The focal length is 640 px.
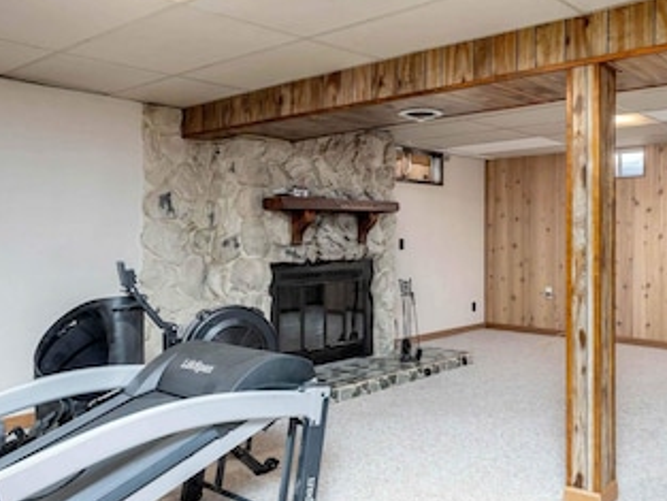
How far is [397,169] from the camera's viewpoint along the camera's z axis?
21.6 feet

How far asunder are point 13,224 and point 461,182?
457 centimetres

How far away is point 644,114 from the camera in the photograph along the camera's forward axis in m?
4.52

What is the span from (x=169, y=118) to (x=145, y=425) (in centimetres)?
314

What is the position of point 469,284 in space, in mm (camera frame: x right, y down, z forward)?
(1649, 409, 7488)

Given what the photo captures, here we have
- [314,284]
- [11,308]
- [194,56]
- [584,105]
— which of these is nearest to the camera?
[584,105]

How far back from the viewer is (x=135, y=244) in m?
4.79

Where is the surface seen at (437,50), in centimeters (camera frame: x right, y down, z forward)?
(53, -100, 312)

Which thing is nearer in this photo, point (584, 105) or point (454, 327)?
point (584, 105)

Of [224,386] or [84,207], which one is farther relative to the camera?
[84,207]

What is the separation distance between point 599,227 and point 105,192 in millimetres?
3358

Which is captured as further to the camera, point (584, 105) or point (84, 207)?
point (84, 207)

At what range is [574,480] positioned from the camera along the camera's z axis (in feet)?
8.71

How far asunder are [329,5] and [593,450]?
84.9 inches

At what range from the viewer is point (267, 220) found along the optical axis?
529cm

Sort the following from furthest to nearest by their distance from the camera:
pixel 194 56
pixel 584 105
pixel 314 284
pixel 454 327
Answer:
pixel 454 327 → pixel 314 284 → pixel 194 56 → pixel 584 105

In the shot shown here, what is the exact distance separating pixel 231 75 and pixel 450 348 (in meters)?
3.63

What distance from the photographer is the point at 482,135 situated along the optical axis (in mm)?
5787

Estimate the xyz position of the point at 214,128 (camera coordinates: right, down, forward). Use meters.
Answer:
(-0.78, -0.84, 4.66)

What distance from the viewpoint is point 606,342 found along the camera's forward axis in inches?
102

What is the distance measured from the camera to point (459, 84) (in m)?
3.04

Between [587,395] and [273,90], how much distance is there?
2.66 meters

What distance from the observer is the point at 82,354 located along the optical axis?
150 inches
